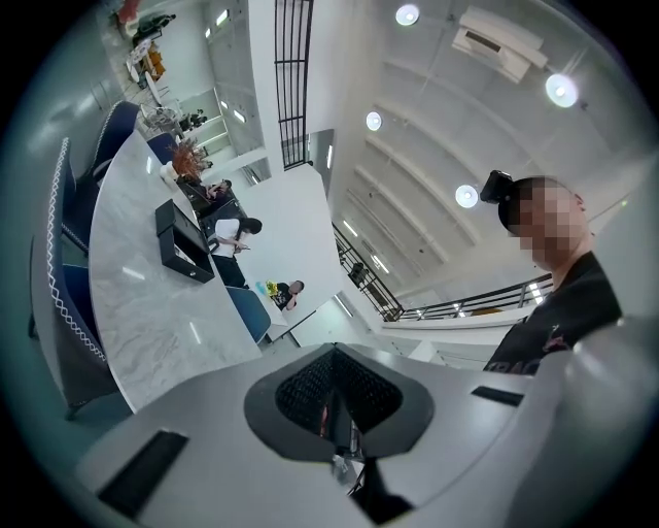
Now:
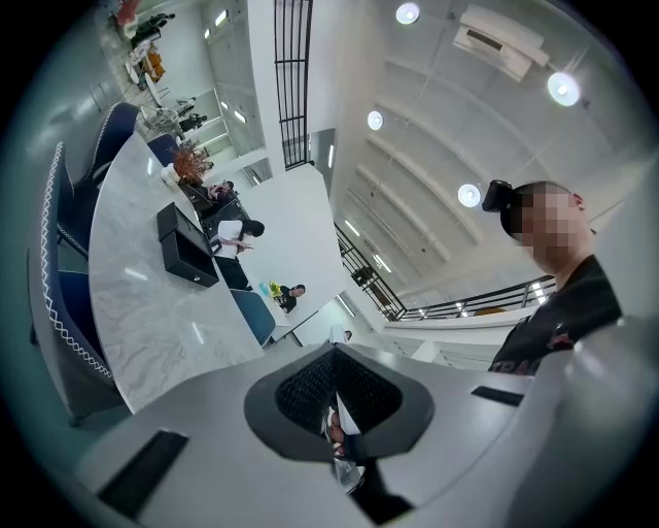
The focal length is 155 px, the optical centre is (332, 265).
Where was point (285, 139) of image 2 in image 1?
[284, 139]
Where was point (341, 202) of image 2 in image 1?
[339, 203]
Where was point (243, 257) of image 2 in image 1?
[240, 257]
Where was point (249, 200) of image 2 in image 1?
[247, 200]
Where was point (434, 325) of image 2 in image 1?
[431, 325]
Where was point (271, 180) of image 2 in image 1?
[269, 180]
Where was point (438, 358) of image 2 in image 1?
[435, 358]
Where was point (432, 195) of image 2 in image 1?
[430, 196]
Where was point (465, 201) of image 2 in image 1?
[463, 202]
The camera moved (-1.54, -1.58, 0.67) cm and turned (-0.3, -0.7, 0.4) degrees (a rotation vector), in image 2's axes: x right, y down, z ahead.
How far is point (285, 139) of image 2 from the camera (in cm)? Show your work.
Match in image 1: (284, 139)
Lens distortion: too large to triangulate
Depth ≈ 337.6 cm
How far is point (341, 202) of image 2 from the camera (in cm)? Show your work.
Match in image 1: (339, 203)
Lens distortion: small
Corrected for the turn = (339, 203) rotated by (0.3, 0.7, -0.4) degrees = (340, 202)
Disparity in x = 340 - 341 = -1 px, too small to triangulate
Depth ≈ 692.2 cm
